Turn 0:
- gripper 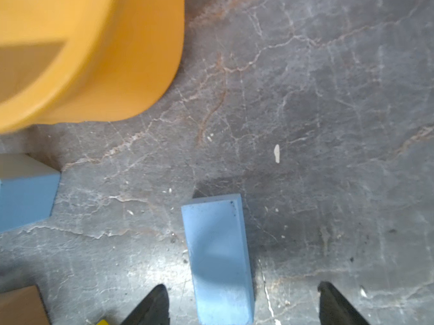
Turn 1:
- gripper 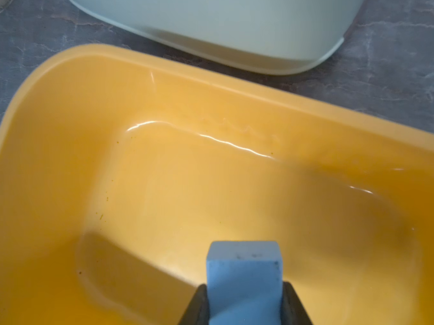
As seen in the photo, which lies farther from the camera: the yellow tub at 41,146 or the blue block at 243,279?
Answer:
The yellow tub.
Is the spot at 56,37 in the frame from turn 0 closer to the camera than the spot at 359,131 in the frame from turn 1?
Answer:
No.
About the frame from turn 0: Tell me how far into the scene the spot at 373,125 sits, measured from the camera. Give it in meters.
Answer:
Approx. 0.097 m.
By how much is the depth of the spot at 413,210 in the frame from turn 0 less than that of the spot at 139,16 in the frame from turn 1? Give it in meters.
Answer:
0.049 m.
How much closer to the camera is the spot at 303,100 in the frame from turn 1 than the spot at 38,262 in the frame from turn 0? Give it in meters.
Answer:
0.069 m.
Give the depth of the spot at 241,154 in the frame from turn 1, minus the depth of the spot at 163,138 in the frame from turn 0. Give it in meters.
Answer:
0.023 m.
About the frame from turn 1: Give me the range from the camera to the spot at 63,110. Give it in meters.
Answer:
Approx. 0.140 m.
